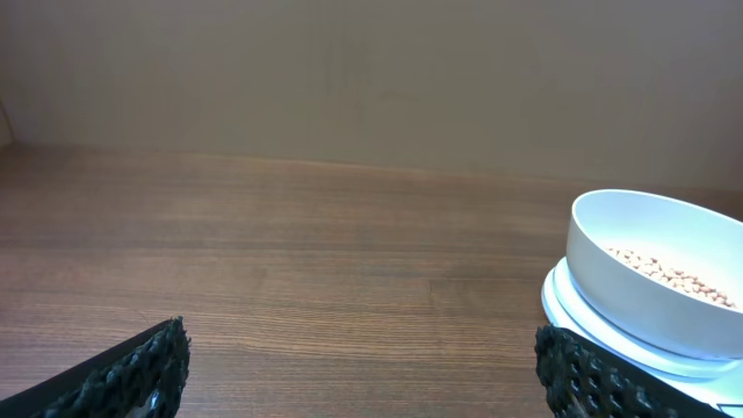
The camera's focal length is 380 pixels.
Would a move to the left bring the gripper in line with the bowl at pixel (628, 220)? No
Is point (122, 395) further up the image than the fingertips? No
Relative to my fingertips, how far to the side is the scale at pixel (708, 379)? 245 mm right
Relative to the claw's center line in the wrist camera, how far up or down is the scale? 157 mm down
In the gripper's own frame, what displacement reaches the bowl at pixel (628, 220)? 252 mm right, 98 mm down and 256 mm forward
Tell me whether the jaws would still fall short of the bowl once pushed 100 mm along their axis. Yes
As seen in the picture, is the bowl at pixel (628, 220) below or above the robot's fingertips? Above
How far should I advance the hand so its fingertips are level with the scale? Approx. 120 mm
